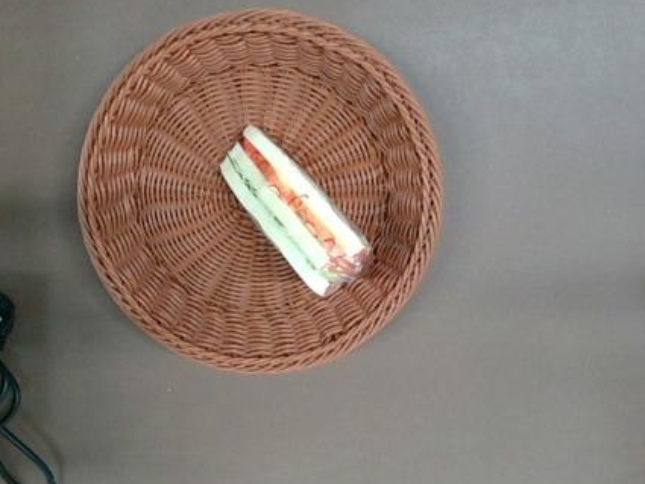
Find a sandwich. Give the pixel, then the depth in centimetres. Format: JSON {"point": [295, 211], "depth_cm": 43}
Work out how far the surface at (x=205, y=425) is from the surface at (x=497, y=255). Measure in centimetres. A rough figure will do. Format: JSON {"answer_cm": 32}
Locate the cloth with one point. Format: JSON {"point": null}
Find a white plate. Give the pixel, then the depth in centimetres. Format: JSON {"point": null, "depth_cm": null}
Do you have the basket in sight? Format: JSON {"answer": true}
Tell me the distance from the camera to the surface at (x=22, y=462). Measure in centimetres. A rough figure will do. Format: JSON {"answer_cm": 57}
